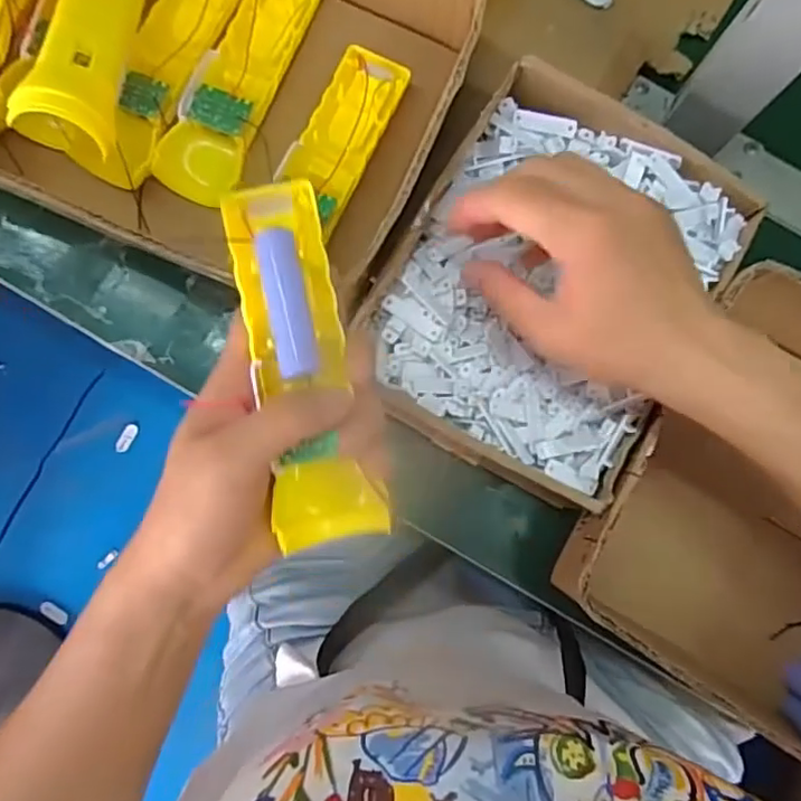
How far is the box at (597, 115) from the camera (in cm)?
38.3
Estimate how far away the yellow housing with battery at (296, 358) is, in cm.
29.1
